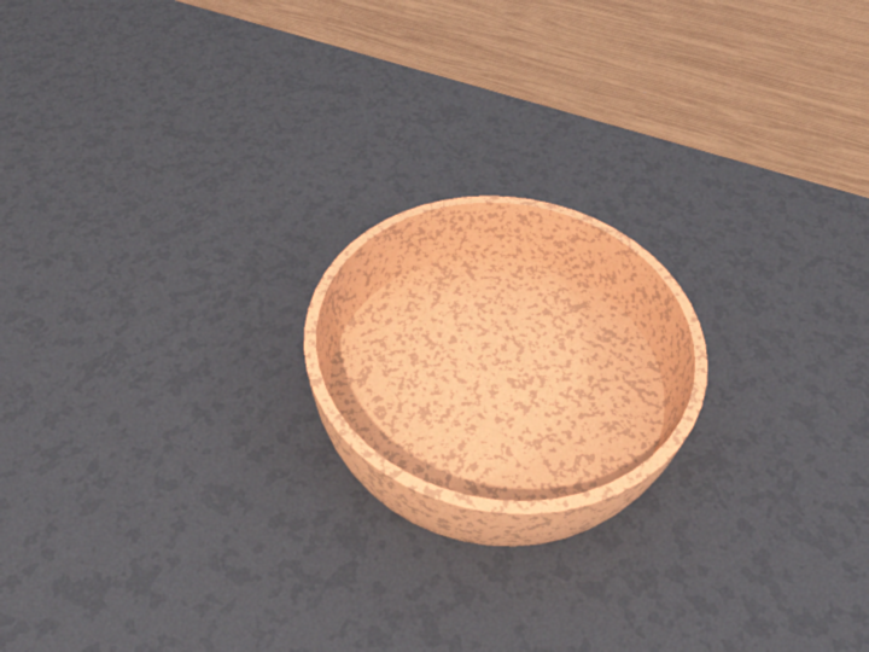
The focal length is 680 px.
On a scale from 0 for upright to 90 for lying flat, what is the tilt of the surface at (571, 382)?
Roughly 90°
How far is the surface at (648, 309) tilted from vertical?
Roughly 5°
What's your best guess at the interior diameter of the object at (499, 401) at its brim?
Roughly 14.0 cm
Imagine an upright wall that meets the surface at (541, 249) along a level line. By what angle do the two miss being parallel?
Roughly 8°
